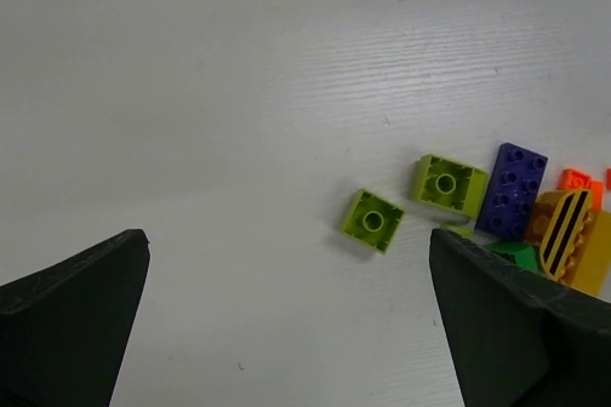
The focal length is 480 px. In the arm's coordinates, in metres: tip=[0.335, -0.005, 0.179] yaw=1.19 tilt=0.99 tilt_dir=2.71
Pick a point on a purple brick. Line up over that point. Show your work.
Purple brick: at (520, 167)
Going straight down, the gripper lands at: (277, 235)
Gap right in the picture ~ 0.165 m
Gap up in the picture ~ 0.045 m
Picture right, in the arm's axes = (cos(yaw), sin(yaw)) = (cos(1.19), sin(1.19)) = (0.372, 0.928)
Picture up, in the arm's axes = (-sin(yaw), cos(yaw)) = (-0.928, 0.372)
Move = gap right * picture right + gap up * picture up = 0.165 * (0.372, 0.928) + 0.045 * (-0.928, 0.372) = (0.020, 0.170) m
Goal = tip + move = (0.335, -0.005) + (0.020, 0.170) = (0.355, 0.165) m
Distance to move = sqrt(0.020**2 + 0.170**2) = 0.171 m
Lined up before the move (within 0.02 m)? 0.171 >= 0.02, so no
